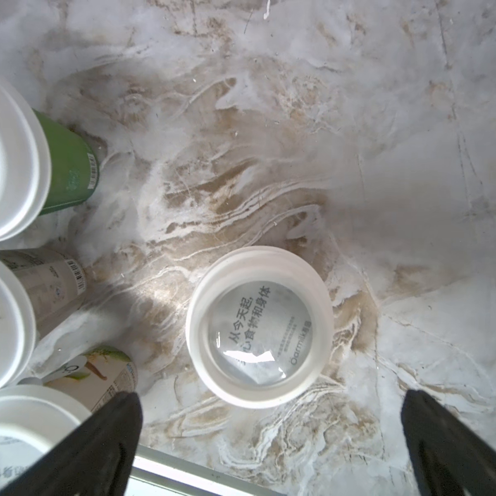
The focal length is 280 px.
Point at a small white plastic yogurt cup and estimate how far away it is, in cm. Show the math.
Pixel: (261, 315)
Edge pixels: (186, 327), (332, 327)
Size in pixels = 332 - 186 = 146 px
Physical size: about 6.8 cm
Depth = focal length * physical size / size in pixels = 280 * 6.8 / 146 = 13.0 cm
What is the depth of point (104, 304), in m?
0.200
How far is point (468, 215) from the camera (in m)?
0.201
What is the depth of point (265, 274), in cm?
12.2
